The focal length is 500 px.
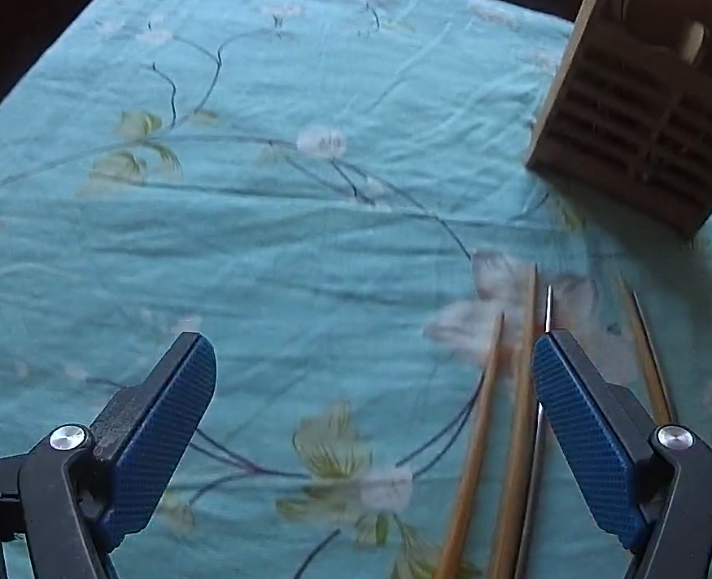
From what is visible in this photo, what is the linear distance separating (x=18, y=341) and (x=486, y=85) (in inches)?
14.49

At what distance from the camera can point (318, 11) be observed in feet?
1.305

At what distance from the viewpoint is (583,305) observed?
0.252m

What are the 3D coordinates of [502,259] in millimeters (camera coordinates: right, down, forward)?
(78, -15, 261)

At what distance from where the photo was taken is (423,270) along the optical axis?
0.246 m

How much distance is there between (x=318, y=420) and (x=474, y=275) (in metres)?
0.111

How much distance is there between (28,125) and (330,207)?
194 mm

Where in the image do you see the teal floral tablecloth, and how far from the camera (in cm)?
(245, 191), 25.2 cm

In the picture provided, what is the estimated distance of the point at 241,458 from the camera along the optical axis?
175 mm

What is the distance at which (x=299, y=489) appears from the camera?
17.3 centimetres

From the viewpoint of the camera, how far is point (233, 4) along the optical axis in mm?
382

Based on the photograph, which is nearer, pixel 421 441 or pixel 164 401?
pixel 164 401

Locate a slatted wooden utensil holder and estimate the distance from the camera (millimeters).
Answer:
[654,133], 263 millimeters

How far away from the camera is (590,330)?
0.796 ft

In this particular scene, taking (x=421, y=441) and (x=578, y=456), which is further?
(x=421, y=441)

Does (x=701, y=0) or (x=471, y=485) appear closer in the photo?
(x=471, y=485)

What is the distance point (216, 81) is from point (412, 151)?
0.460ft

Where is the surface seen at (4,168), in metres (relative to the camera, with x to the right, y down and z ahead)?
(-0.197, -0.058, 0.225)

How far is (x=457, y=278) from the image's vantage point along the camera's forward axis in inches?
9.71
